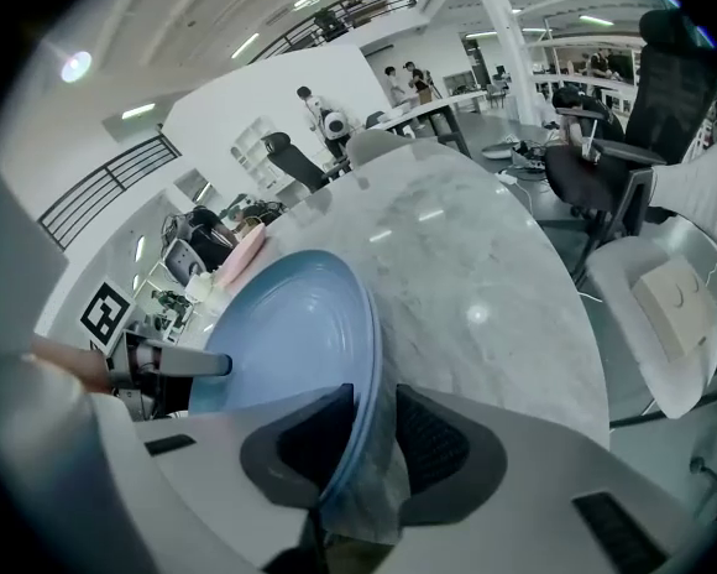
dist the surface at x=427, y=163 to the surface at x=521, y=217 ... 0.213 m
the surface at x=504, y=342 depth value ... 0.088 m
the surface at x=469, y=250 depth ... 0.139 m
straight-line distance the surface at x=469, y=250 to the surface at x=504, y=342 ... 0.082 m
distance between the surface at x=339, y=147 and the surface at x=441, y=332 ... 3.295 m
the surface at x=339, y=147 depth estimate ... 2.543 m
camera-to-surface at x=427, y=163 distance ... 0.277 m
